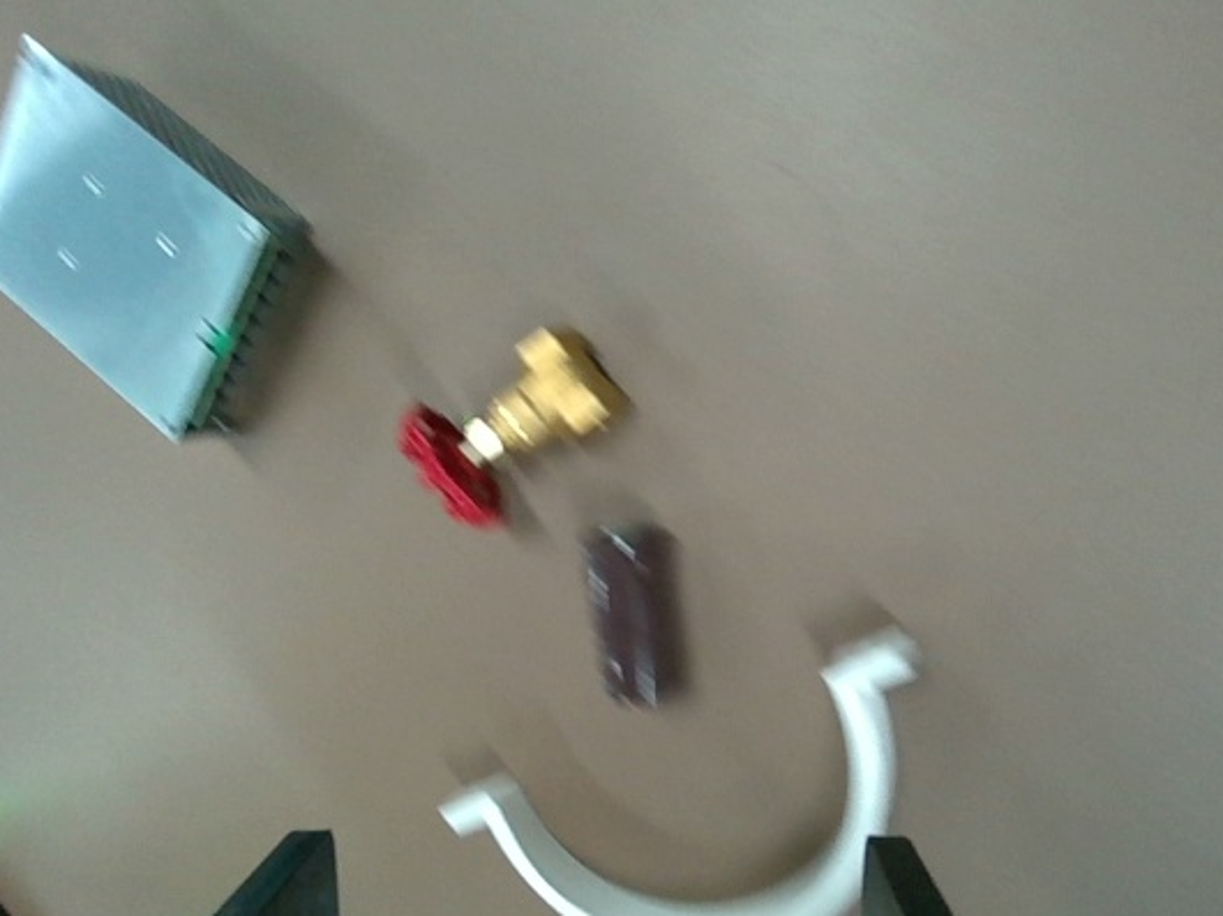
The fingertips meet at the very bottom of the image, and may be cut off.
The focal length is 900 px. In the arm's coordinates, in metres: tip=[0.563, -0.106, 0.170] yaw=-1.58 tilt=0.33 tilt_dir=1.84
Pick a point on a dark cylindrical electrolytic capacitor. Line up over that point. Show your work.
Dark cylindrical electrolytic capacitor: pixel (631, 559)
Going straight down, the gripper lands at: (780, 630)
Gap right in the image ≈ -0.048 m
Gap up in the image ≈ 0.030 m
Image right, in the arm's axes = (cos(yaw), sin(yaw)) = (cos(-1.58), sin(-1.58)) = (-0.009, -1.000)
Image up, in the arm's axes = (-sin(yaw), cos(yaw)) = (1.000, -0.009)
Move = gap right * image right + gap up * image up = -0.048 * (-0.009, -1.000) + 0.030 * (1.000, -0.009) = (0.030, 0.048) m
Target = tip + move = (0.563, -0.106) + (0.030, 0.048) = (0.593, -0.058) m
Length of the move = sqrt(0.030^2 + 0.048^2) = 0.057 m
Lined up to begin with (within 0.02 m)? 0.057 >= 0.02, so no
